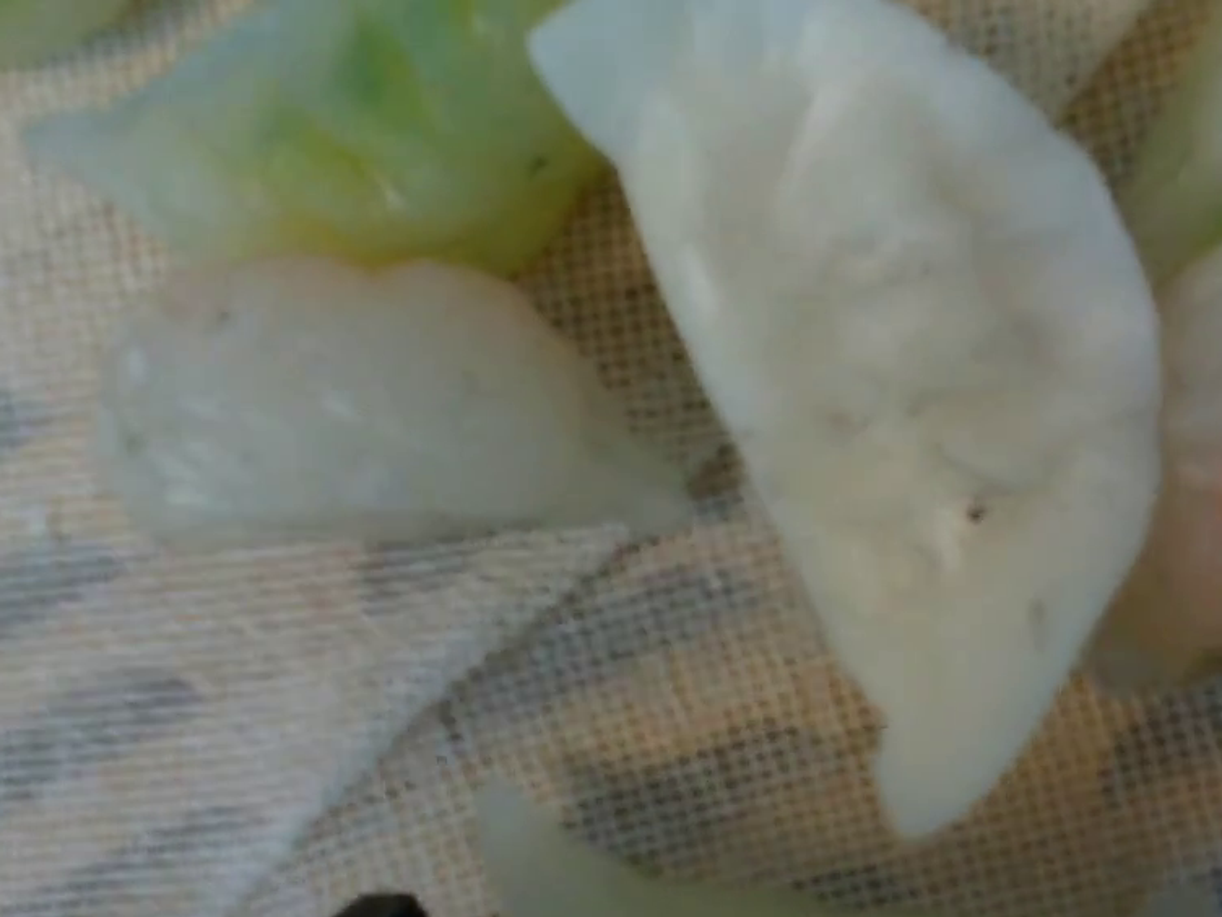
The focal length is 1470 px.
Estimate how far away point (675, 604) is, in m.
0.129
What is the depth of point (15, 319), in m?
0.140
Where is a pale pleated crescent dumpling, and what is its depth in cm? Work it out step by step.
Pixel: (875, 217)
Endpoints: (729, 427), (1128, 240)
Apparent size = √((1128 - 729)² + (427 - 240)²) = 441 px
True size ≈ 3.1 cm
Depth = focal length × true size / apparent size = 1470 × 3.1 / 441 = 10.3 cm
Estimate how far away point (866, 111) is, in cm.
10.6
